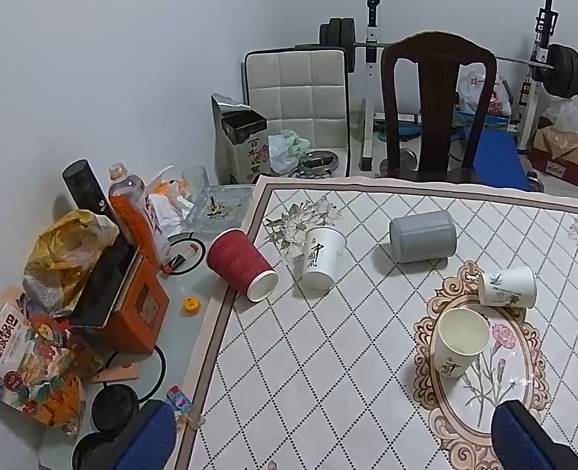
Query: Could you estimate how far the dark wooden chair at pixel column 438, row 103 is from the camera?
Result: 122.5 cm
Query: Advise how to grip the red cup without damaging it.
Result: gently around its sides, without crushing it
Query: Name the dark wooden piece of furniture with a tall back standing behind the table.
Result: a chair
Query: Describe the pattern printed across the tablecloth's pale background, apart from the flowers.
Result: a diamond grid of dotted lines
